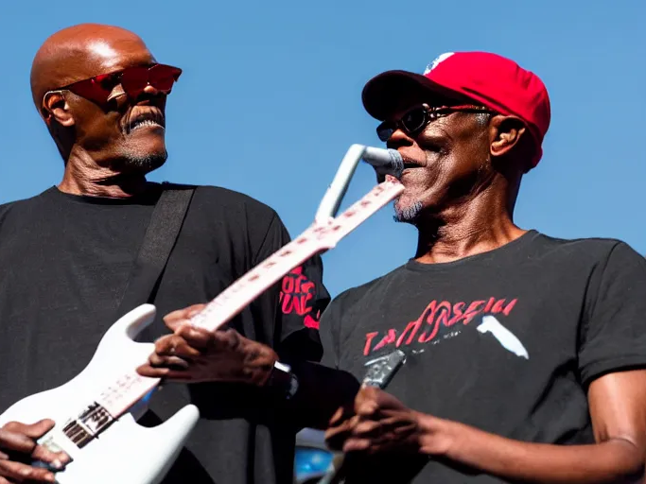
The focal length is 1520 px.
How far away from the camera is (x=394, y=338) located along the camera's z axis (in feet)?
17.2

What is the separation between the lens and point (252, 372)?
14.4 feet

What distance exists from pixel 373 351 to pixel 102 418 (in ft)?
3.33

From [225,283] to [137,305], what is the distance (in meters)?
0.33

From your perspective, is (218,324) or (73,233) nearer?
(218,324)

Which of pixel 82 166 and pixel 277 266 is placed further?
pixel 82 166

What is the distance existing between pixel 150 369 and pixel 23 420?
2.16ft

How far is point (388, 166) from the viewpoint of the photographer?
530cm

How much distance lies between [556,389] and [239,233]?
1.21 metres

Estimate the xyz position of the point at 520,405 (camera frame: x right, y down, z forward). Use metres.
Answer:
(0.63, 0.52, 4.83)

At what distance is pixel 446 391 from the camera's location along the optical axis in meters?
4.98

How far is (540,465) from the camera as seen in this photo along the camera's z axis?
458 cm

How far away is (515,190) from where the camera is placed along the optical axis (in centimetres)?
567

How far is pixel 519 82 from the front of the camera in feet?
18.5

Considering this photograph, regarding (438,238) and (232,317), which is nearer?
(232,317)

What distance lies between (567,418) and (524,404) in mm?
142

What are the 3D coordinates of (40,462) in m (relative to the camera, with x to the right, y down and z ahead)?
(-0.88, 0.69, 4.73)

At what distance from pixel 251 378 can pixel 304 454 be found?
5873 mm

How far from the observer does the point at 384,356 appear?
5.17 metres

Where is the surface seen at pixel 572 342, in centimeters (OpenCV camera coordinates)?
(80, 32, 489)

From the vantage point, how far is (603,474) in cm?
458
